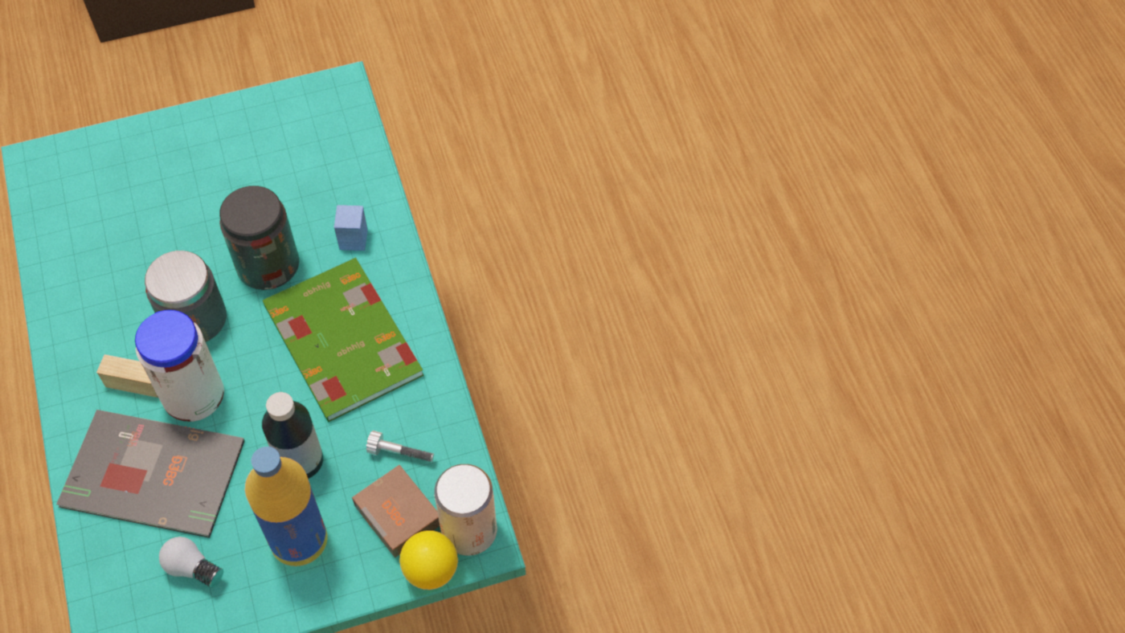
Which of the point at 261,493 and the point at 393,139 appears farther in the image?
the point at 393,139

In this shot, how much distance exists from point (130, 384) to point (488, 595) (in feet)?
2.602

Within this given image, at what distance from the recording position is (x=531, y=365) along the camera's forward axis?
2.564 meters

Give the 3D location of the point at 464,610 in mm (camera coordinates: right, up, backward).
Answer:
(-160, -481, -2328)

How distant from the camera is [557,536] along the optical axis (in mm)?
2395

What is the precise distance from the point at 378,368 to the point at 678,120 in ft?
4.065

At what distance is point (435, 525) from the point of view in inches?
66.82

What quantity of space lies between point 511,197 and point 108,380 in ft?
3.688

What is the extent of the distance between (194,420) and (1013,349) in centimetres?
151.1

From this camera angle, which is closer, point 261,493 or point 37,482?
point 261,493

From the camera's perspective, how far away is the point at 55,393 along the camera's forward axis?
5.907ft

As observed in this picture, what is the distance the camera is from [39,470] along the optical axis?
96.80 inches

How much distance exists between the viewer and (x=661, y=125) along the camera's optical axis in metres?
2.848

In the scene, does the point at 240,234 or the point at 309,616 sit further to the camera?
the point at 240,234

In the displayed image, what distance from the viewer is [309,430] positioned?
1.665m

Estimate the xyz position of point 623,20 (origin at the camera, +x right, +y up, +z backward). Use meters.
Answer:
(0.129, 0.622, -2.993)

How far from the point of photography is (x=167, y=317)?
1680 millimetres
